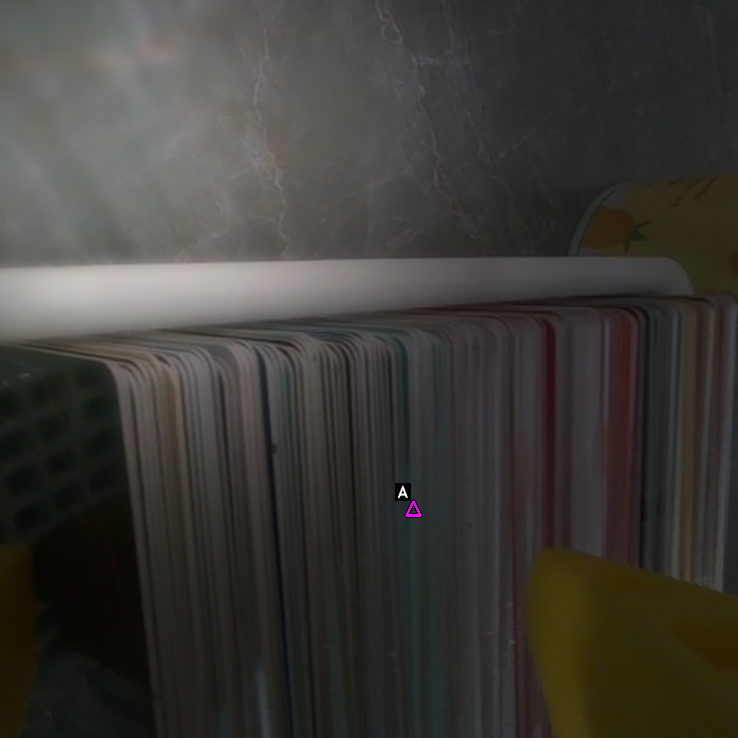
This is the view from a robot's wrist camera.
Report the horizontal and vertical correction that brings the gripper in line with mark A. 18 mm right; 8 mm up
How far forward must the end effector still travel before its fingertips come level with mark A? 7 mm
